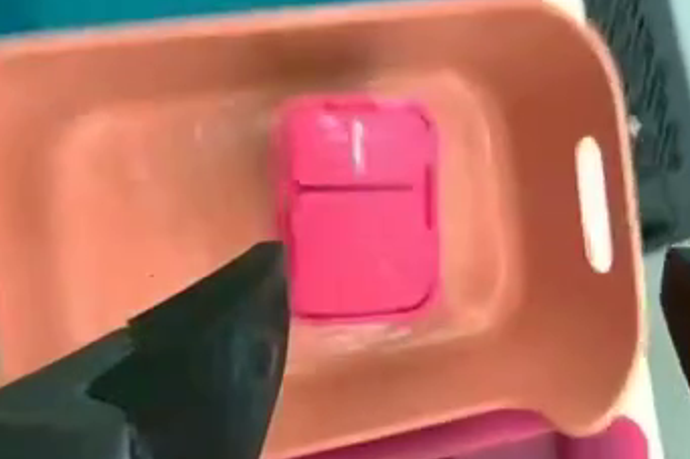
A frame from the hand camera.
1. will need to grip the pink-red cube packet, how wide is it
4.4 cm.
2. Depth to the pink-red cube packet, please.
18.5 cm.
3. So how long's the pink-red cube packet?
6.4 cm.
